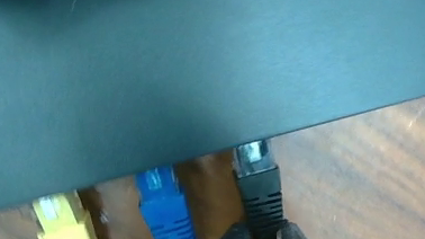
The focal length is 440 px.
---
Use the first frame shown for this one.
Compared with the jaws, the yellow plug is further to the left in the image.
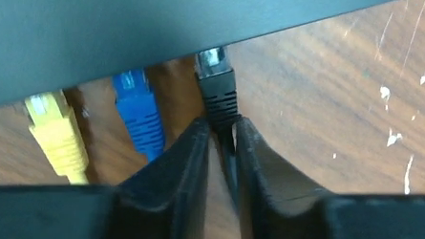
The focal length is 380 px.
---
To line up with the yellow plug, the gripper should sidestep left.
